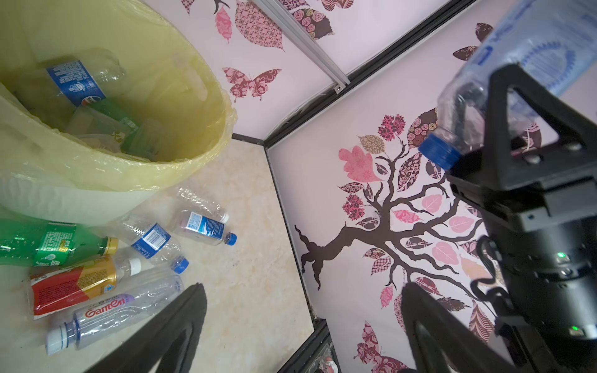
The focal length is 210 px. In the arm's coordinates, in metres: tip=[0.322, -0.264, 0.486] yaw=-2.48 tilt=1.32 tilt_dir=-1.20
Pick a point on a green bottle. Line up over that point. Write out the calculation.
Green bottle: at (67, 245)
Going straight down, the gripper lands at: (66, 355)
Gap right in the image ≈ -0.080 m
Gap up in the image ≈ 0.120 m
Image right, in the arm's axes = (cos(yaw), sin(yaw)) = (cos(-2.48), sin(-2.48)) = (-0.789, -0.614)
Image up, in the arm's axes = (-sin(yaw), cos(yaw)) = (0.614, -0.789)
Move = gap right · image right + gap up · image up = -0.080 · (-0.789, -0.614) + 0.120 · (0.614, -0.789) = (0.137, -0.046) m
Target = tip + move = (0.322, -0.264) + (0.137, -0.046) = (0.459, -0.310) m
Distance to move = √(0.137² + (-0.046)²) = 0.145 m
Lined up before the move (within 0.02 m)? 0.145 ≥ 0.02, so no
